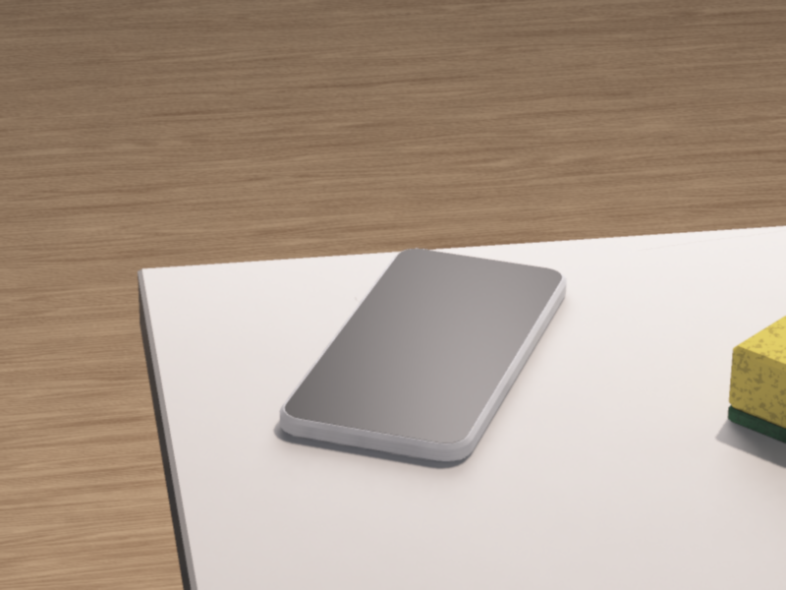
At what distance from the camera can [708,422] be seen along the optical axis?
0.969m

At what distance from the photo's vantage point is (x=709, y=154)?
271.2 centimetres

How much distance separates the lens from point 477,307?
1035mm

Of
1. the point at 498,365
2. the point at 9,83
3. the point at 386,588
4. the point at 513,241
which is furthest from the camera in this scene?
the point at 9,83

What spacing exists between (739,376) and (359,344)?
15.3cm

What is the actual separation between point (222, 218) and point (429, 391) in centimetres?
160.4

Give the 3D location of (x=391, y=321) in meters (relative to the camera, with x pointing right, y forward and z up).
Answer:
(-0.001, 1.024, -0.011)

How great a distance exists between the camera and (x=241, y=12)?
3085 mm

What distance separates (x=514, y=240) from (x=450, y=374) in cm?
154.1

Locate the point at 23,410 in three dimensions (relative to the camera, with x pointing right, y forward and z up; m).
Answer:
(-0.324, 2.209, -0.101)

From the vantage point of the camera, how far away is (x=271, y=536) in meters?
0.895

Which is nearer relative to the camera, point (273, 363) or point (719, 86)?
point (273, 363)

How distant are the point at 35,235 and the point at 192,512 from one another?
64.76 inches

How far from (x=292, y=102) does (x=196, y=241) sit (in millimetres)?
367

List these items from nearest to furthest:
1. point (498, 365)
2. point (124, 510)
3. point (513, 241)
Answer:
point (498, 365)
point (124, 510)
point (513, 241)

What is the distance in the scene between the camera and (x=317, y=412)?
95.7 centimetres

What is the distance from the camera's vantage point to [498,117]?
9.182 ft

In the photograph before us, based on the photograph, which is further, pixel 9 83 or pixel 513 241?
pixel 9 83

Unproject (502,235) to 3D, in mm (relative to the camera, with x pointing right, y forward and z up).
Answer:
(110, 2530, 60)

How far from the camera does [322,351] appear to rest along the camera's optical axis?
1004mm

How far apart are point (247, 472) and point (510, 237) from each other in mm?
1607

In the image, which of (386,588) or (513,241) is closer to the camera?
(386,588)

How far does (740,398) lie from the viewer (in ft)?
3.153
